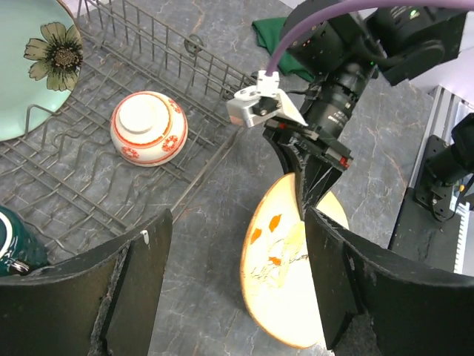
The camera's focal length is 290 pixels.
I need to center on the red-and-white bowl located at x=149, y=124. Shift left or right?
A) left B) right
A)
The distance from the gripper fingertips to the larger pale-green flower plate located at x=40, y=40 is what?
A) 777 millimetres B) 188 millimetres C) 382 millimetres D) 93 millimetres
C)
How far does the hand have to reach forward to get level with the dish rack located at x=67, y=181?
A) 254 millimetres B) 171 millimetres
B)
